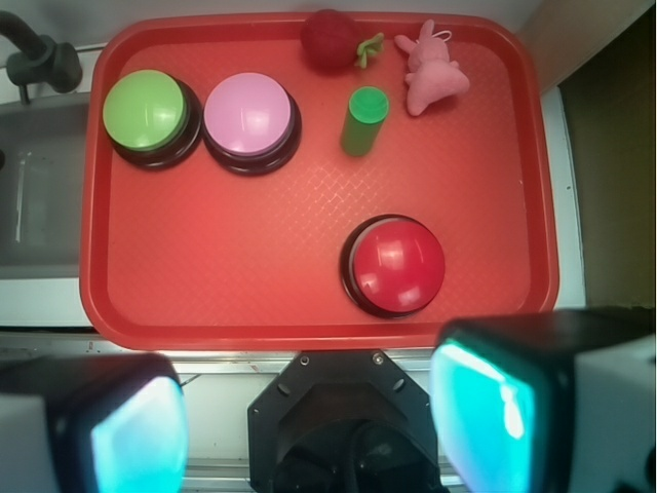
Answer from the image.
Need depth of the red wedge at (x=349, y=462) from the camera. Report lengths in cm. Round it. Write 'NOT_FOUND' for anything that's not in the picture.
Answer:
NOT_FOUND
